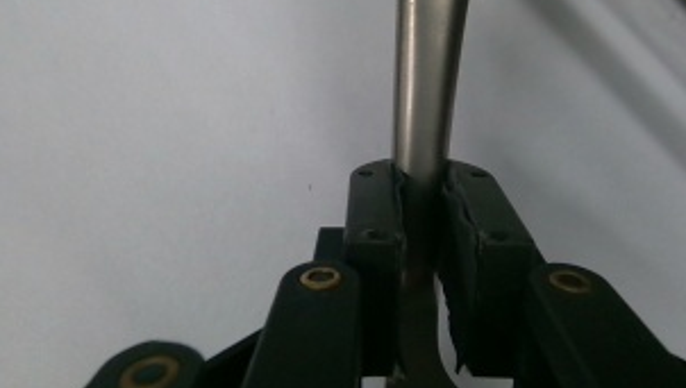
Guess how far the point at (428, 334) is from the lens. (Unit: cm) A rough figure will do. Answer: About 9 cm
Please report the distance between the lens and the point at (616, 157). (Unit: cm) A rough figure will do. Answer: About 13 cm
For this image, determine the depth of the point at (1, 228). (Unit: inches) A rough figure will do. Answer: About 6 in
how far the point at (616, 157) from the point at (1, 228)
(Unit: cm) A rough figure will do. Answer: About 17 cm
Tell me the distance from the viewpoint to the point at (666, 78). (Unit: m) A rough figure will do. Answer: About 0.12 m
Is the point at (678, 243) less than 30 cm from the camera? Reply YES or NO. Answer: YES
